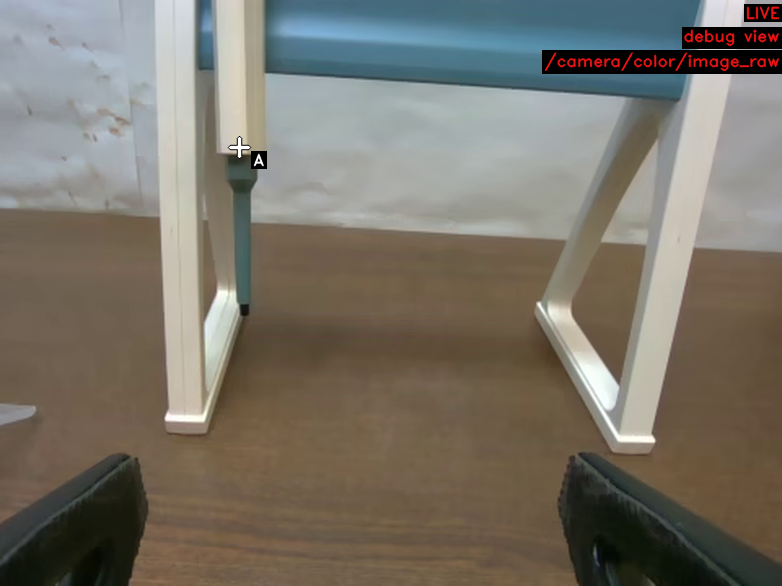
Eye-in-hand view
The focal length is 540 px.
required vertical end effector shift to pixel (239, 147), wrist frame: 0.017 meters up
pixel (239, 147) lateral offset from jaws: 0.057 meters left
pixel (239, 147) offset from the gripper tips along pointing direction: 0.180 meters
